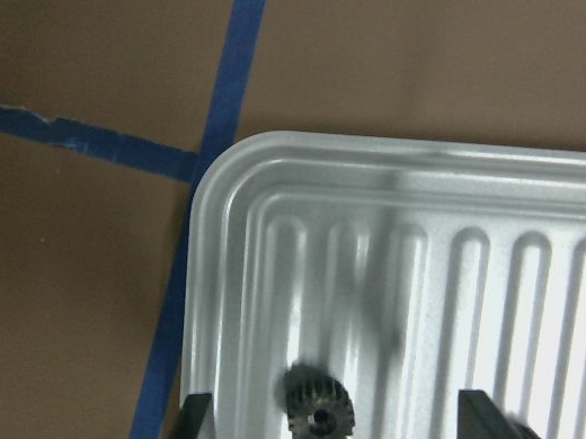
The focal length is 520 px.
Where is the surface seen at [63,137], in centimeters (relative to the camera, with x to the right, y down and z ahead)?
(-7.4, -2.6, 16.9)

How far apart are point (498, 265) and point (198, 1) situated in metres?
0.13

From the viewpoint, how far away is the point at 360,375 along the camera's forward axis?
17.5 cm

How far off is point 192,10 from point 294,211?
0.07 metres

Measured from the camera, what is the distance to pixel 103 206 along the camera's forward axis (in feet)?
0.56

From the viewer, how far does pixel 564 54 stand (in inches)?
6.49

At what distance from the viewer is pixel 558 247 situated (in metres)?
0.17

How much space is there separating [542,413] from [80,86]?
0.19m

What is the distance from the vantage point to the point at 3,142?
16.9 centimetres

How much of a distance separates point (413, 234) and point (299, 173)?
0.04 m

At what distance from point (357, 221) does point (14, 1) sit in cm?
12.9

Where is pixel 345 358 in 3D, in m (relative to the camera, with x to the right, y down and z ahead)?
(0.018, 0.047, 0.174)

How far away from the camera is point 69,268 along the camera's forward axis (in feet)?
0.57

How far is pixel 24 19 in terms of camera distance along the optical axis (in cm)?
16.5

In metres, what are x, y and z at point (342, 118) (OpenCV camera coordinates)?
(0.016, -0.033, 0.168)

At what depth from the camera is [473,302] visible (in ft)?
0.56

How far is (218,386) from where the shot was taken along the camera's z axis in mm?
174

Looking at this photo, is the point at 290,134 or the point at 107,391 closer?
the point at 290,134

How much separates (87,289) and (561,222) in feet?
0.52
